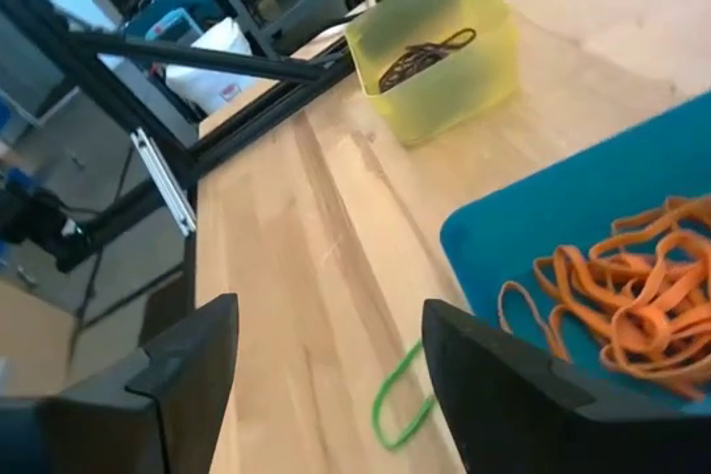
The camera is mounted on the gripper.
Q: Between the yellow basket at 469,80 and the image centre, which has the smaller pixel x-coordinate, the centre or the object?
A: The centre
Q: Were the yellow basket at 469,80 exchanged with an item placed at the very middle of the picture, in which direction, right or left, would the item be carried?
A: Right
